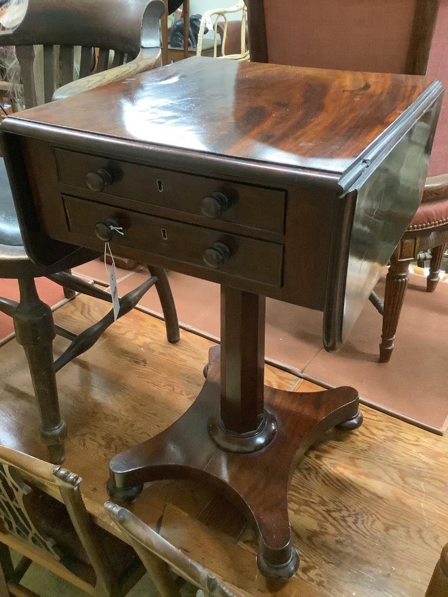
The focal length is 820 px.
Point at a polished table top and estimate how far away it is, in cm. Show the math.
Location: (243, 111)
Edges: (16, 114), (416, 99)
Span in pixels = sqrt((416 - 16)^2 + (114 - 99)^2) = 400 px
True span: about 60.8 cm
Depth = focal length * true span / span in pixels = 820 * 60.8 / 400 = 124.6 cm
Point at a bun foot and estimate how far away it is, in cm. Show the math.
Location: (278, 568)
Edges: (258, 567), (298, 564)
Span in pixels = sqrt((298 - 258)^2 + (567 - 564)^2) = 40 px
True span: about 7.0 cm
Depth = focal length * true span / span in pixels = 820 * 7.0 / 40 = 143.5 cm
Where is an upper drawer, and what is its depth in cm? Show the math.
Location: (177, 191)
Edges: (57, 164), (283, 214)
Span in pixels = sqrt((283 - 57)^2 + (214 - 164)^2) = 231 px
True span: about 32.5 cm
Depth = focal length * true span / span in pixels = 820 * 32.5 / 231 = 115.4 cm
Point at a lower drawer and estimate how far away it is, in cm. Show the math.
Location: (179, 242)
Edges: (66, 213), (281, 267)
Span in pixels = sqrt((281 - 66)^2 + (267 - 213)^2) = 222 px
True span: about 32.4 cm
Depth = focal length * true span / span in pixels = 820 * 32.4 / 222 = 119.7 cm
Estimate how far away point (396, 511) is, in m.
1.554
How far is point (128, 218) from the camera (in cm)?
122.5
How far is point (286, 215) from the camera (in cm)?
110.7
